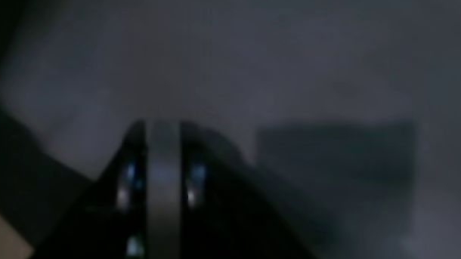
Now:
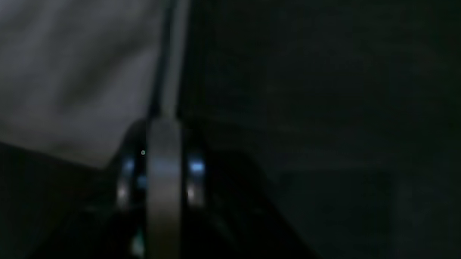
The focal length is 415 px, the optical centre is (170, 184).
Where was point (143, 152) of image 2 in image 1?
on the gripper
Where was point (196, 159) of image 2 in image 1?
on the gripper
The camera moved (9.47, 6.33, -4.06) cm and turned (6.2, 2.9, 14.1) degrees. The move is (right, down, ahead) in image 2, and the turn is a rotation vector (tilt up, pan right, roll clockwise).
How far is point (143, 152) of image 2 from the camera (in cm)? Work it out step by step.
Same point in image 1: it moves with the camera, so can't triangulate
Estimated depth ≈ 9.3 cm
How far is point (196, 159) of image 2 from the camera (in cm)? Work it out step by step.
Same point in image 1: it moves with the camera, so can't triangulate
Estimated depth ≈ 9.1 cm
